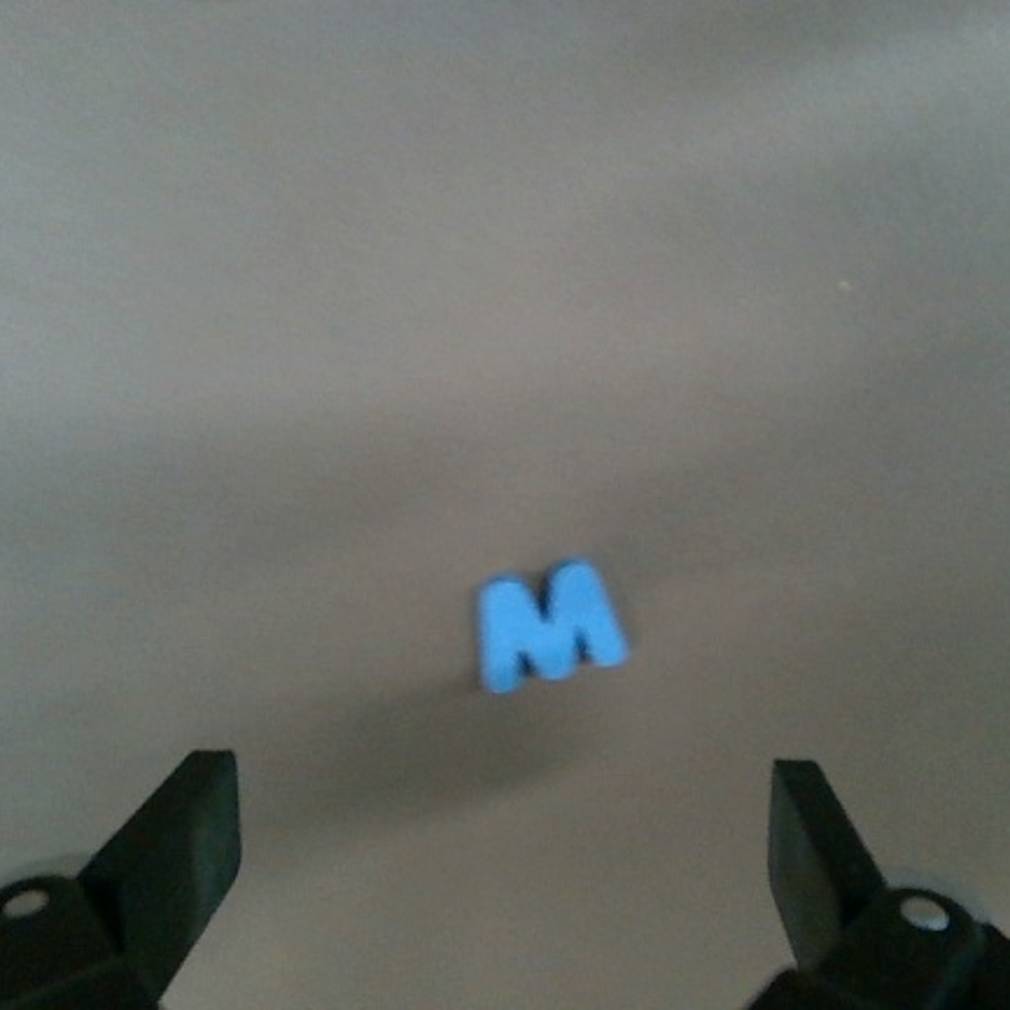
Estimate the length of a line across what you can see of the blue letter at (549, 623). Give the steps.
Physical size ~ 3.4 cm
Endpoints: (482, 640), (609, 608)
Size in pixels = sqrt((609 - 482)**2 + (640 - 608)**2) = 131 px
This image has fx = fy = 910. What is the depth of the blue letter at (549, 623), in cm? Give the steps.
Depth = focal length * physical size / size in pixels = 910 * 3.4 / 131 = 23.6 cm
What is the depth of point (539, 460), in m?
0.232
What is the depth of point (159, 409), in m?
0.215
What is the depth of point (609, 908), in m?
0.268
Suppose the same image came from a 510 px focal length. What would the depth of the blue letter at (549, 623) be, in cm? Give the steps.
Depth = focal length * physical size / size in pixels = 510 * 3.4 / 131 = 13.2 cm
